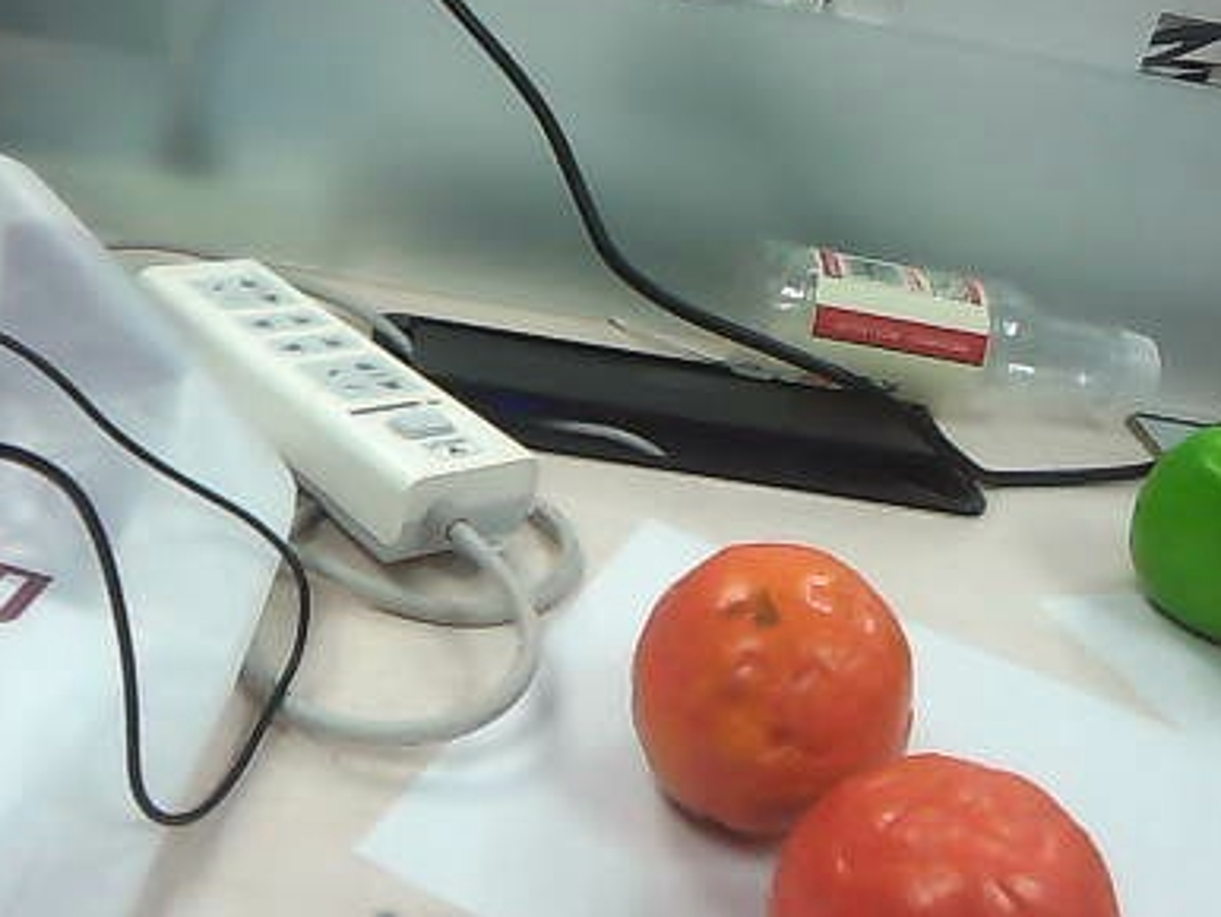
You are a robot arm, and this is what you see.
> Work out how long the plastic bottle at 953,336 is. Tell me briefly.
Somewhere around 20 centimetres.
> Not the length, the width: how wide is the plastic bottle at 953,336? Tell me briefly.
It measures about 6 centimetres.
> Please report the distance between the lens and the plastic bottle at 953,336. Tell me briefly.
Around 65 centimetres.
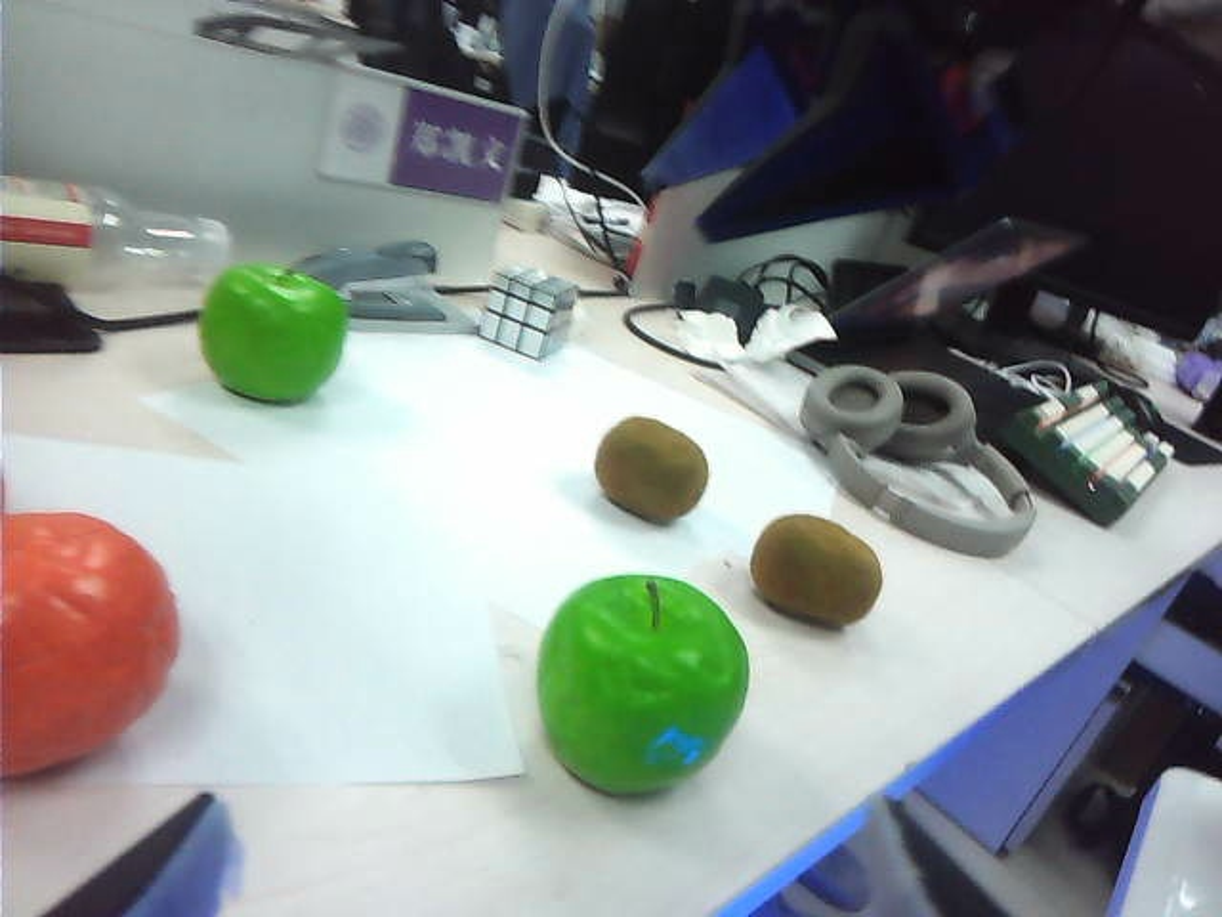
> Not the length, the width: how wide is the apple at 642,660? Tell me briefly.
It measures about 8 centimetres.
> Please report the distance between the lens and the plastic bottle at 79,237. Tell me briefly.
Around 55 centimetres.
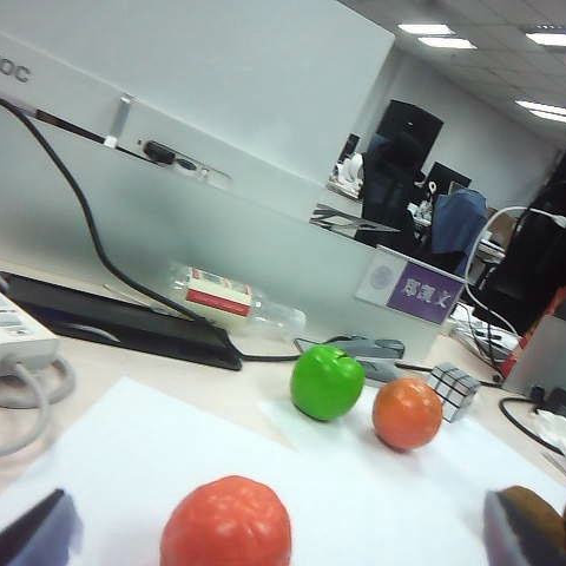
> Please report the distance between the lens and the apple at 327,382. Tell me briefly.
Around 56 centimetres.
